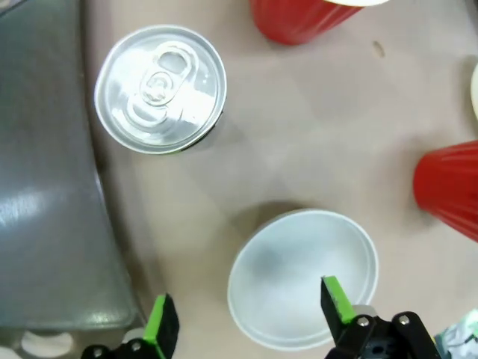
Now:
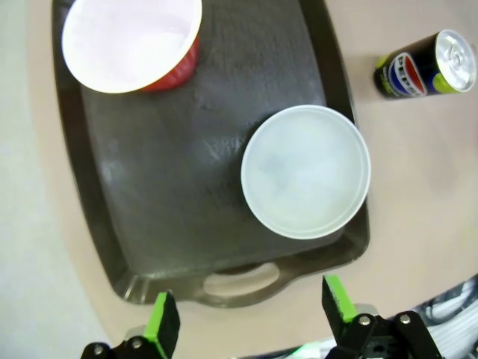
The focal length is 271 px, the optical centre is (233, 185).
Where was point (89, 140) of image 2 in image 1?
out of view
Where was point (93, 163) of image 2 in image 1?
out of view
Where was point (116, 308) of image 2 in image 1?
out of view
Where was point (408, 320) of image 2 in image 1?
on the gripper
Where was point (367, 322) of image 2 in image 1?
on the gripper
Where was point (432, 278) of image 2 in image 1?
out of view
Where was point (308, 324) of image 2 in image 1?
out of view
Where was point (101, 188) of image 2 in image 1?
out of view
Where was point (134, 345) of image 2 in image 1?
on the gripper
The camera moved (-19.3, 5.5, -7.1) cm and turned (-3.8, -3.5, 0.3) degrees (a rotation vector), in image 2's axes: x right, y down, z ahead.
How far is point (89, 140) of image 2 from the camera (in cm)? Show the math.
Match in image 1: out of view, so can't triangulate
Estimated depth ≈ 25.0 cm
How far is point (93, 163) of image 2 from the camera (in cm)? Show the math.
Match in image 1: out of view, so can't triangulate
Estimated depth ≈ 25.5 cm
